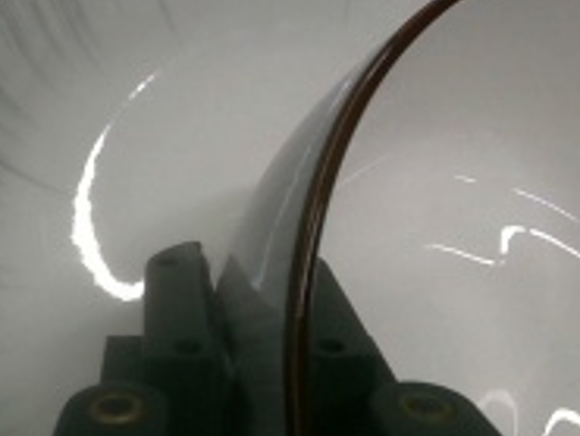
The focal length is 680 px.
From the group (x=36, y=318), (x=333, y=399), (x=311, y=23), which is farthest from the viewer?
(x=311, y=23)

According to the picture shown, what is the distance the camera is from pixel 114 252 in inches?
5.13

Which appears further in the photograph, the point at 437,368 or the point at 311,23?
the point at 311,23

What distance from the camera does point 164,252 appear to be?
12.5cm

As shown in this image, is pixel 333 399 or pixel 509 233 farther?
pixel 509 233

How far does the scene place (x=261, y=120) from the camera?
0.503 ft

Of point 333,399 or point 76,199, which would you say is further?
point 76,199

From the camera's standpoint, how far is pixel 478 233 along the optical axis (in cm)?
13.4

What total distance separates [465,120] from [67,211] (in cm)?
7.2

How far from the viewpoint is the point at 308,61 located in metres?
0.161

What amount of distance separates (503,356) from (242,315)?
0.070m

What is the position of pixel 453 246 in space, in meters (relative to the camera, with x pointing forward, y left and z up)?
(0.135, -0.030, -0.006)

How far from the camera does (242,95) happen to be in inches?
5.98

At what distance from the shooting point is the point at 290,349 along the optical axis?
0.069 meters

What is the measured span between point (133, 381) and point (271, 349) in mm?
17

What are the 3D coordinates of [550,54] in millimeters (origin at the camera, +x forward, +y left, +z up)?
(102, -35, 22)

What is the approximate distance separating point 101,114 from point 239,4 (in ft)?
0.136

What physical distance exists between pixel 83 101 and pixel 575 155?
3.40 inches

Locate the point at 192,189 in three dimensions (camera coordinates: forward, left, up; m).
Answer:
(0.142, 0.021, 0.006)

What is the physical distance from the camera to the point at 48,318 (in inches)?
4.71

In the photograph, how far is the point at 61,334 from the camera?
12.0 cm

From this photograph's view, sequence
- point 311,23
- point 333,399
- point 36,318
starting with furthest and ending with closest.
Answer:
point 311,23 → point 36,318 → point 333,399
